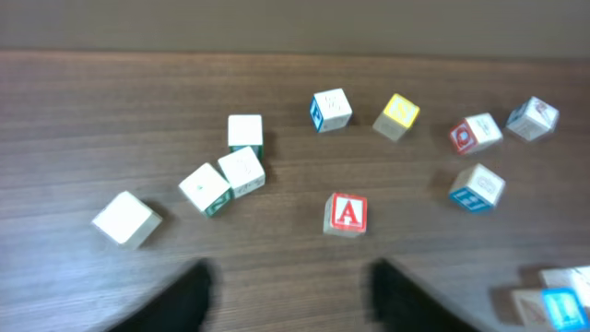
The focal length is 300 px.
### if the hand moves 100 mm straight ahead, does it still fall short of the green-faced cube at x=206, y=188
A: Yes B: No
A

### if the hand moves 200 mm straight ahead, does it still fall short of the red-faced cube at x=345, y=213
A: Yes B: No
B

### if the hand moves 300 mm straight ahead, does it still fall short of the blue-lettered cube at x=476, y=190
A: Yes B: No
B

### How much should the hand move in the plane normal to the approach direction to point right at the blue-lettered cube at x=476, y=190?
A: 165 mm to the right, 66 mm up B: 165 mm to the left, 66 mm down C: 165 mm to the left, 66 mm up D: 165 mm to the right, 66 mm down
D

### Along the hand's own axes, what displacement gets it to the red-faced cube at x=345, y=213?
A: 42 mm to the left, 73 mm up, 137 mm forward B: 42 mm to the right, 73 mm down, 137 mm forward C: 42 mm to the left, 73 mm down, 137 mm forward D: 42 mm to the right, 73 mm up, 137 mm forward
B

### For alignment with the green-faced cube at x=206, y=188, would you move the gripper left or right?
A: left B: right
A

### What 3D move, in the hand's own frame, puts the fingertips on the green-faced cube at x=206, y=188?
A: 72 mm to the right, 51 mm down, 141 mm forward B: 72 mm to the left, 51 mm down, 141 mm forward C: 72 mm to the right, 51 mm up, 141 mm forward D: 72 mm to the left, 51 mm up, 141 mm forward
B

